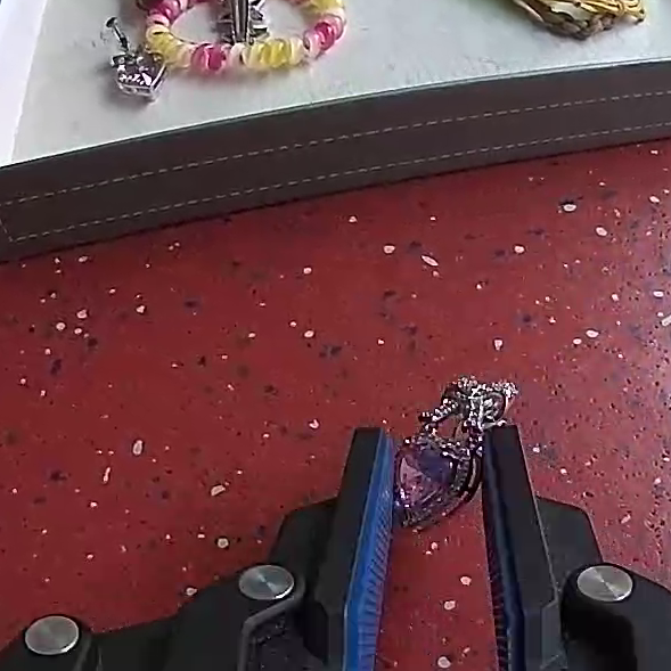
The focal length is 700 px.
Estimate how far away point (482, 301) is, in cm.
17.9
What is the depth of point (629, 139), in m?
0.21
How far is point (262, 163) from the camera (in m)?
0.18
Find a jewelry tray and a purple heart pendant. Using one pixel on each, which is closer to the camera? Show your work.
Jewelry tray: pixel (398, 155), depth ≈ 19.0 cm
Purple heart pendant: pixel (428, 477), depth ≈ 12.8 cm
Compare the depths: 12.8 < 19.0
Closer to the camera: purple heart pendant
